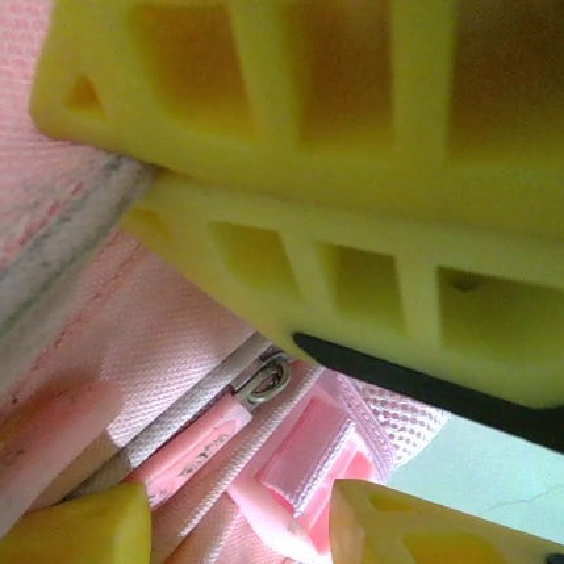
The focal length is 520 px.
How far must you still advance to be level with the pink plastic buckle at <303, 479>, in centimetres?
I'd say 2 cm.
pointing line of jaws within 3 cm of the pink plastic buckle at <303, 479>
Yes
